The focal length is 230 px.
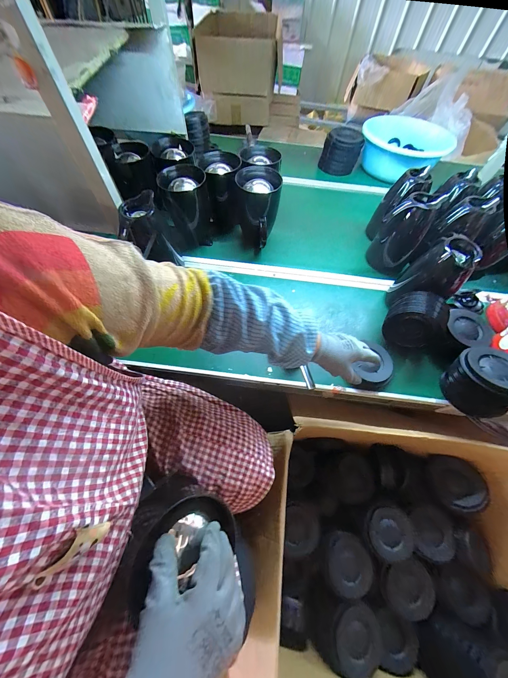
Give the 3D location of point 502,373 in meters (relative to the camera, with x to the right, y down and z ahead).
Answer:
(0.509, 0.072, 0.464)

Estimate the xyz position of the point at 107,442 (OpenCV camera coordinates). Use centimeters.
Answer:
(-14.5, 10.3, 22.5)

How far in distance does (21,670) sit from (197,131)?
1301mm

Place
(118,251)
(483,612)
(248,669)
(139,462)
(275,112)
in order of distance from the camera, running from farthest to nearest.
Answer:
(275,112), (483,612), (248,669), (139,462), (118,251)

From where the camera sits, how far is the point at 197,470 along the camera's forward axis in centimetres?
35.7

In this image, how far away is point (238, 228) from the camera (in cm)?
76.5

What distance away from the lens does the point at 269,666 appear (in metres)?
0.350

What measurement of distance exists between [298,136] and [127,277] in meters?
1.953

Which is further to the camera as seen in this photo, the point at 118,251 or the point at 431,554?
the point at 431,554

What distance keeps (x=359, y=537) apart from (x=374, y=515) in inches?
2.62

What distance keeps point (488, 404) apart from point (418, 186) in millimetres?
617

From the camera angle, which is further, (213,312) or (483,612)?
(483,612)

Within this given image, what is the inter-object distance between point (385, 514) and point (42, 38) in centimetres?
111.1

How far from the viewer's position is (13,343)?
146mm

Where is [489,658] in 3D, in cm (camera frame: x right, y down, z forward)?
(47.7, 64.7, 45.9)

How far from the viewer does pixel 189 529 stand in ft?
0.988

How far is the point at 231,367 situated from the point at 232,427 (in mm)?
165

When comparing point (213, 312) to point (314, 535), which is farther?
point (314, 535)

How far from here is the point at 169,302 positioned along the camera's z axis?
26.1cm

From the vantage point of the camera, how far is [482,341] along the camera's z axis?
21.89 inches

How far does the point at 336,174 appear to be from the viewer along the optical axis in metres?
1.074

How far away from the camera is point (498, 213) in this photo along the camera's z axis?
59.8 cm

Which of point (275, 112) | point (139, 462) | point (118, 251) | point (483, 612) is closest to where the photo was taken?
point (118, 251)
